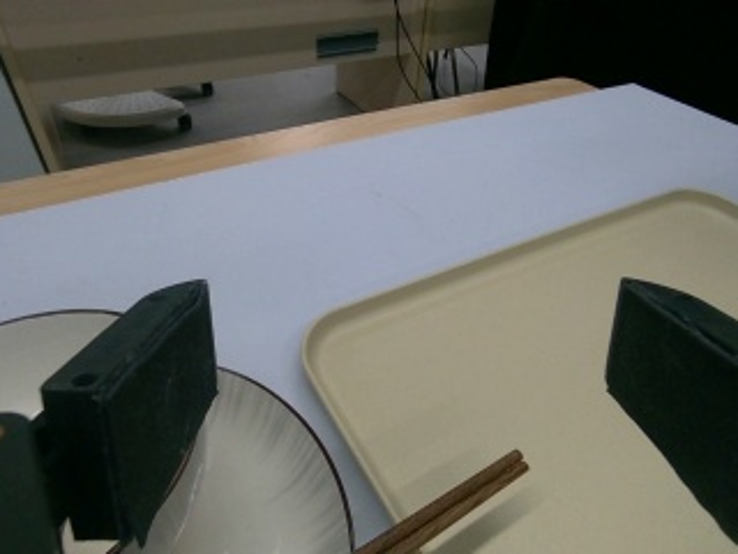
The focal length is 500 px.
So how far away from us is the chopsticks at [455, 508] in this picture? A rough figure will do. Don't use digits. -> Eighteen centimetres
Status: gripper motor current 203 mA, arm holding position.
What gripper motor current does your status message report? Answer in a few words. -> 203 mA
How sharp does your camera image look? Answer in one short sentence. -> The image is a little soft and grainy, but the main objects are still clear.
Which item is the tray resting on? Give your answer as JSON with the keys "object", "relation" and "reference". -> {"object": "tray", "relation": "on", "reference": "table"}
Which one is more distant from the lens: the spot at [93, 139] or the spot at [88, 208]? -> The spot at [93, 139]
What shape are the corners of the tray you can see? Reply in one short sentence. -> The tray's corners are rounded.
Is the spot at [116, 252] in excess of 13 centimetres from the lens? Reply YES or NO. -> YES
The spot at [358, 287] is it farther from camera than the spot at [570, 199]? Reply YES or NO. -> NO
